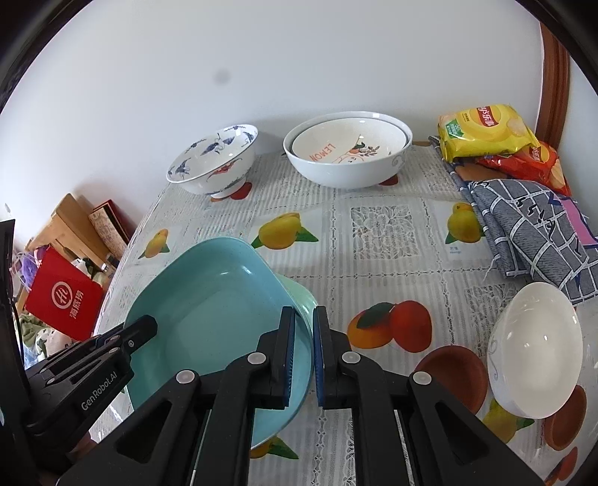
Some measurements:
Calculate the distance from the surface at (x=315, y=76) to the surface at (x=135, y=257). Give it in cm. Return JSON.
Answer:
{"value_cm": 47.2}
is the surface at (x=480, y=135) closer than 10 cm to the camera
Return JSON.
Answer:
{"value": false}
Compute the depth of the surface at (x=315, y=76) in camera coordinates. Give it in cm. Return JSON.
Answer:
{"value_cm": 32.6}
